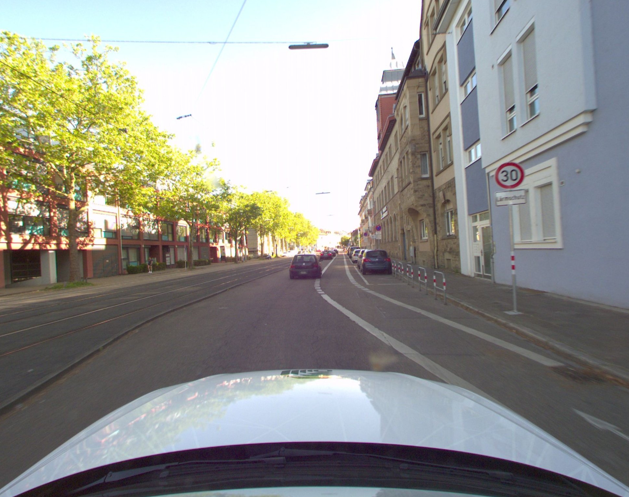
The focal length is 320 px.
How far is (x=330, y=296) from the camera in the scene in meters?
10.3

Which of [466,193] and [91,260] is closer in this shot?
[466,193]

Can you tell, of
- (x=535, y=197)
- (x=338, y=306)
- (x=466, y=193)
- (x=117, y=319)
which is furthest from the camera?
(x=466, y=193)

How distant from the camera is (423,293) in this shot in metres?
10.6

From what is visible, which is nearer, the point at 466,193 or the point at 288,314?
the point at 288,314

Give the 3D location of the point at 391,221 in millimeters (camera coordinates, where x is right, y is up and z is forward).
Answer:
(8902, 3040, 37010)

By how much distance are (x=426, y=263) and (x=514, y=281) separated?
34.1ft

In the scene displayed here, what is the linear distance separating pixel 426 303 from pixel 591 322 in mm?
3474

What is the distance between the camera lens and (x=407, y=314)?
7.40m

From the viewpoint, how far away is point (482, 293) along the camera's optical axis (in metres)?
9.41

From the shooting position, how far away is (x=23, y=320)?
7.73m

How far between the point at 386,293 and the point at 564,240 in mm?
4827

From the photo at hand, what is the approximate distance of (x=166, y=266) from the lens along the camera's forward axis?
3743 centimetres

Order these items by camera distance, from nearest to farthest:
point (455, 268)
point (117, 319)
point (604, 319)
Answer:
point (604, 319) < point (117, 319) < point (455, 268)

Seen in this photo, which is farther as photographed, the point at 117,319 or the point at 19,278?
the point at 19,278

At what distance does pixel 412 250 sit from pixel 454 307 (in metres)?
17.1

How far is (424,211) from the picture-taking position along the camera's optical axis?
19243 millimetres

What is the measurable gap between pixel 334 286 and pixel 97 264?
26964 mm

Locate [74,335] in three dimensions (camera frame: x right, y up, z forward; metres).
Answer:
(-4.49, -1.61, 5.74)

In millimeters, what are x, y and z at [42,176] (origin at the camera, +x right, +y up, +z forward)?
(-17567, 4545, 19736)

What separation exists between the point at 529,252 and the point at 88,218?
109 feet

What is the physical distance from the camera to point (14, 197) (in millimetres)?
21879

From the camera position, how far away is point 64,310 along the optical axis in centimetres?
900
